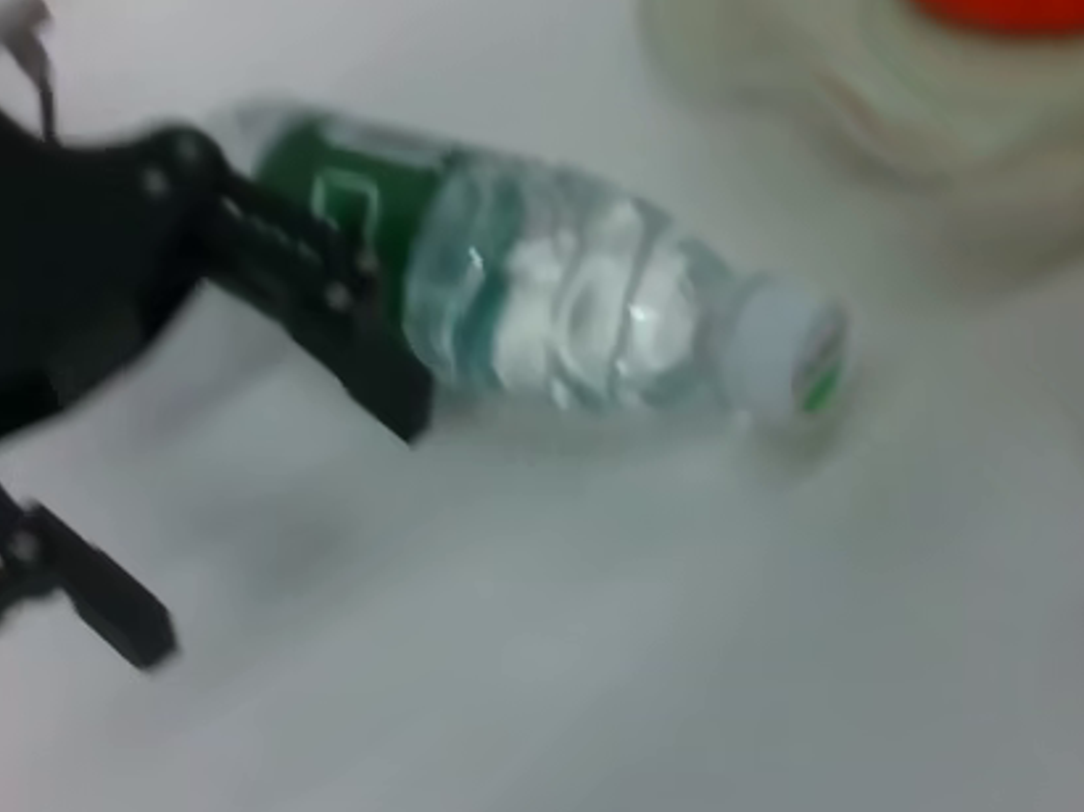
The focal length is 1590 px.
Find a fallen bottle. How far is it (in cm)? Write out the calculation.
Location: (539, 309)
Edges: (504, 403), (558, 164)
Apparent size = √((558 − 504)² + (403 − 164)²) = 245 px
Physical size ≈ 5.9 cm
Depth = focal length × physical size ÷ apparent size = 1590 × 5.9 ÷ 245 = 38.3 cm
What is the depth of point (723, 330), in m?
0.363
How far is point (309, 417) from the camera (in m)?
0.433
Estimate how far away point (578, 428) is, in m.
0.409
